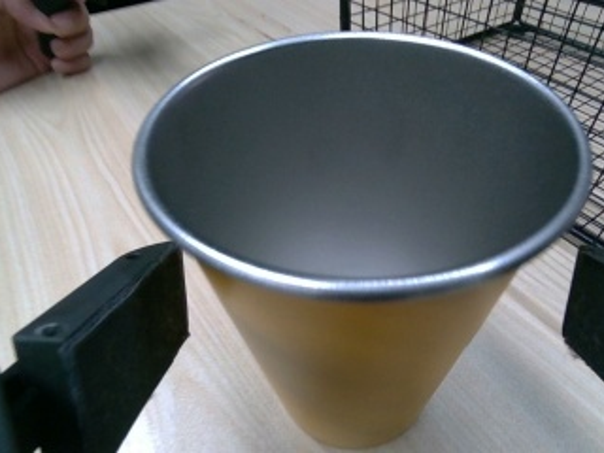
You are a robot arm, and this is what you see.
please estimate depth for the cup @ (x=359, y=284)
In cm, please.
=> 5.2
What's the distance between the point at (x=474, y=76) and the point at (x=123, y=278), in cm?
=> 9.0
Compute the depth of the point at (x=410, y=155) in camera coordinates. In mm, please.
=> 121
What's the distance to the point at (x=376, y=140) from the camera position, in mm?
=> 123
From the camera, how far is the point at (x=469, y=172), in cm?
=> 10.8
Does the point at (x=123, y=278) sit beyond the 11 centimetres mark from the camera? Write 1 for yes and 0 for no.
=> 0
